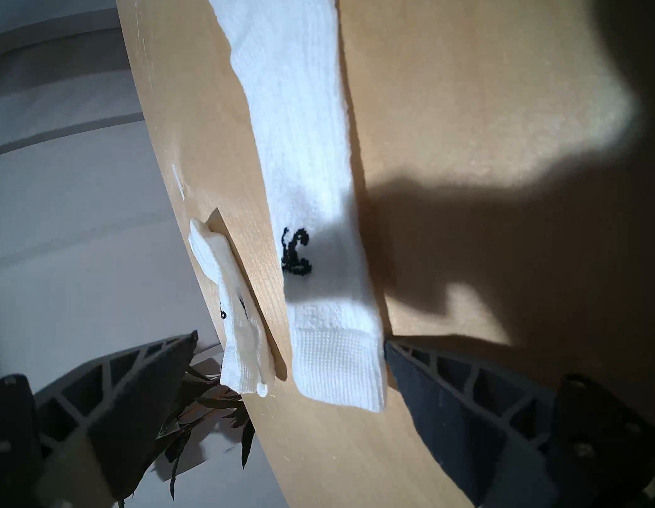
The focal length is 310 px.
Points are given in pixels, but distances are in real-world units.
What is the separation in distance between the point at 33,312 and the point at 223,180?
1.737 metres

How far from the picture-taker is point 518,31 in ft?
0.176

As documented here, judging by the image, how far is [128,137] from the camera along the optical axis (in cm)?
138.3

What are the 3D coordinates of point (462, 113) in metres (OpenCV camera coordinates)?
(0.033, -0.034, 0.071)

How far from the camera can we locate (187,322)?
1619mm

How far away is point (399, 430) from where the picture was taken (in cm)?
13.4

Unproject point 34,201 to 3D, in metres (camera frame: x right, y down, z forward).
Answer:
(-1.338, -0.247, 1.134)

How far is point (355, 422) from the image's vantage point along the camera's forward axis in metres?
0.167

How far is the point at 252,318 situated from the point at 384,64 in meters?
0.197

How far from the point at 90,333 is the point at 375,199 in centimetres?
179.7

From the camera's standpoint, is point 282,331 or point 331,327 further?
point 282,331

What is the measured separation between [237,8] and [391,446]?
0.719 ft

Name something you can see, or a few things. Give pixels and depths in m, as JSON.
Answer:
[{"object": "folded white sock", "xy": [226, 306], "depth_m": 0.235}, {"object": "light plywood desk", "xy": [470, 76], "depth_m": 0.066}, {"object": "flat white ribbed sock", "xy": [295, 120], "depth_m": 0.117}]

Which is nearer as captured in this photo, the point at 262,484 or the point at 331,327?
the point at 331,327

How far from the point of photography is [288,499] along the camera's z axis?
439mm

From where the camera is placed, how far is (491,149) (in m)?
0.069

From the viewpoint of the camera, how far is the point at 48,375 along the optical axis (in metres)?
1.217

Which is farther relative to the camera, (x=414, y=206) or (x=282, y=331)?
(x=282, y=331)
